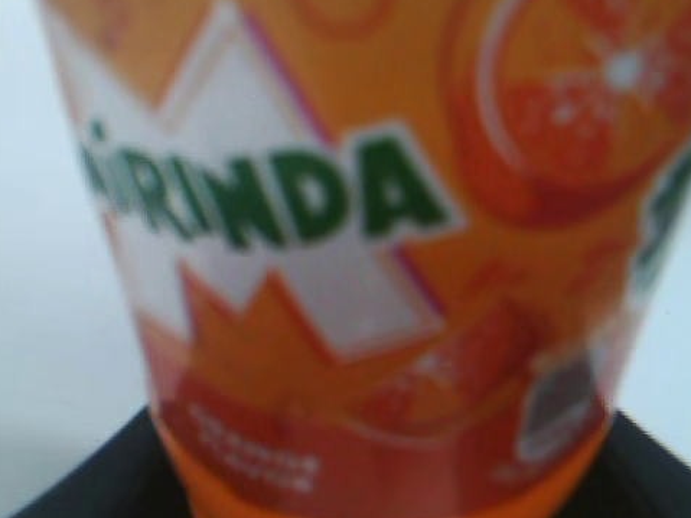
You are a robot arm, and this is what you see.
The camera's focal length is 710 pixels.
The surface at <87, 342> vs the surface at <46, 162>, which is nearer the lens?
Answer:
surface at <87, 342>
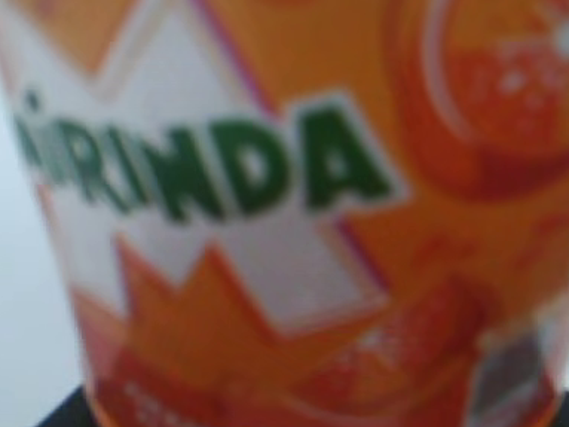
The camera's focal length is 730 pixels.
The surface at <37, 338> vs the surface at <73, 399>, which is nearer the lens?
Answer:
surface at <73, 399>
